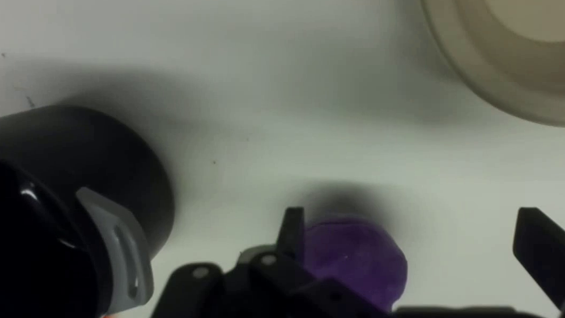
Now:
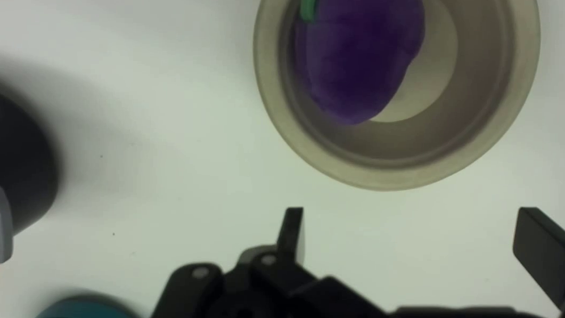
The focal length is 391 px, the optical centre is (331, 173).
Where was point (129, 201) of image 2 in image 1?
[253, 209]
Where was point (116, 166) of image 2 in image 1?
[233, 171]
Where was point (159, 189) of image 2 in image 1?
[285, 188]
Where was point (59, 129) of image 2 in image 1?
[165, 140]
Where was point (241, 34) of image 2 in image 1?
out of view
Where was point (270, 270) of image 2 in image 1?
on the gripper
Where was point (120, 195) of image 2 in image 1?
[241, 204]
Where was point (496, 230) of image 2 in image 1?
out of view
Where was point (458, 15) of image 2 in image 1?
out of view
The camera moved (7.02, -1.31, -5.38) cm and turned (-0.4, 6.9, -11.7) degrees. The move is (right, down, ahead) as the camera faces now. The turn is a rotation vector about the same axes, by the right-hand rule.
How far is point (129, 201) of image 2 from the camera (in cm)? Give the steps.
Same point in image 1: (253, 209)
Lens distortion: small
Without the rotation = (253, 209) rotated by (0.4, -6.9, 11.7) degrees = (197, 185)
Disparity in x = 197 - 129 = 68 px
Pixels from centre = 197 - 331 = -134 px
Depth = (focal length · move right - pixels from centre · move ahead) / disparity = (391 · 7.02 - (-134) · (-5.38)) / 68 = (2744.82 - 720.92) / 68 = 2023.9 / 68 = 29.8 cm
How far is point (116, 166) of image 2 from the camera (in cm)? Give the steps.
Same point in image 1: (233, 171)
Lens distortion: small
Without the rotation = (233, 171) rotated by (0.4, -6.9, 11.7) degrees = (184, 143)
Disparity in x = 184 - 116 = 68 px
Pixels from centre = 184 - 331 = -147 px
Depth = (focal length · move right - pixels from centre · move ahead) / disparity = (391 · 7.02 - (-147) · (-5.38)) / 68 = (2744.82 - 790.86) / 68 = 1953.96 / 68 = 28.7 cm
